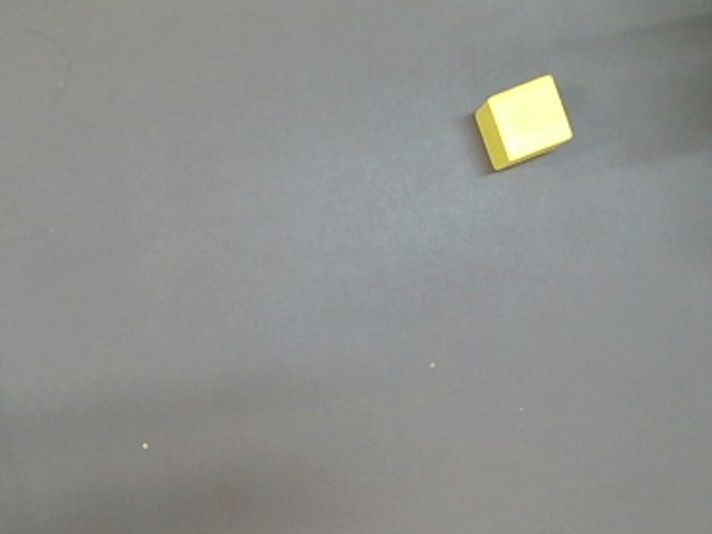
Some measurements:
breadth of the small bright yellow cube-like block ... 6 centimeters
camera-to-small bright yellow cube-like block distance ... 54 centimeters
